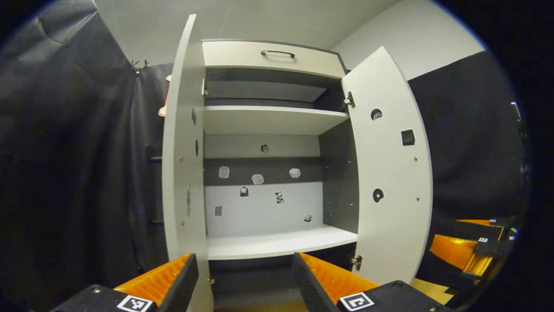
- I need to know if the cabinet near (273, 61) is closer than 40 cm to the camera. Yes or no?
- No
- I need to know if the surface at (311, 176) is closer than 190 cm to the camera. Yes or no?
- Yes
- I need to know if the surface at (333, 307) is closer than 2 cm to the camera. Yes or no?
- No
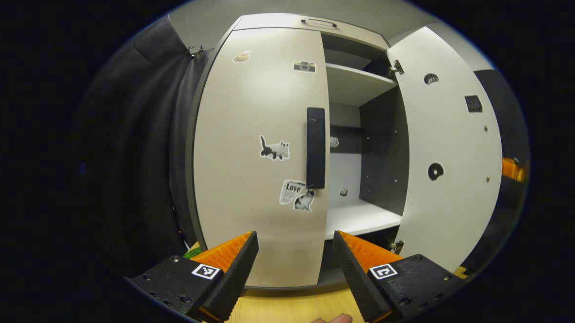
- I need to know if the surface at (390, 158) is closer than 60 cm to the camera. Yes or no?
- Yes
- I need to know if the dark vertical handle near (316, 148) is closer than 50 cm to the camera. Yes or no?
- Yes
- I need to know if the surface at (297, 282) is closer than 20 cm to the camera. Yes or no?
- No
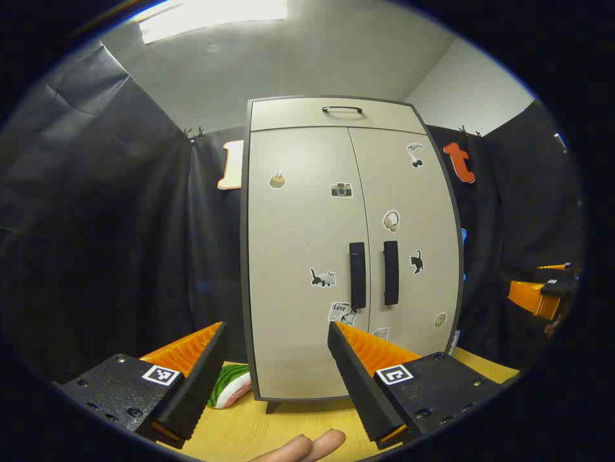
- I need to know if the slim handle near (342, 107) is closer than 20 cm to the camera. Yes or no?
- No
- I need to know if the pale grey double-door shoe cabinet near (318, 256) is closer than 60 cm to the camera. Yes or no?
- Yes
- I need to know if the surface at (257, 194) is closer than 20 cm to the camera. Yes or no?
- No
